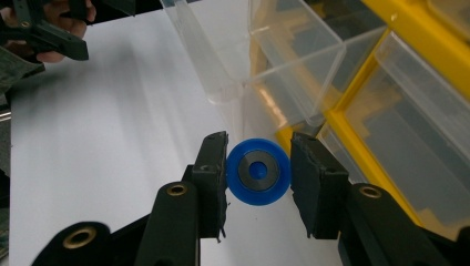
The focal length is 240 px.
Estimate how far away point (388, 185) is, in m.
0.172
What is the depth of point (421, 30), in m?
0.113
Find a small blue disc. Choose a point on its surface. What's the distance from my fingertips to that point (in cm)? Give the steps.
Where the fingertips would meet: pixel (253, 147), depth ≈ 11.2 cm
Small blue disc: pixel (258, 164), depth ≈ 8.9 cm
Ahead = object depth - fingertip depth = 8.9 - 11.2 = -2.3 cm
Right of the fingertips ≈ 0.0 cm
Down from the fingertips ≈ 0.5 cm
Distance = sqrt(ahead^2 + right^2 + down^2) = sqrt((-2.3)^2 + 0.0^2 + 0.5^2) = 2.4 cm
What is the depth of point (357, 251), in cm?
6.2
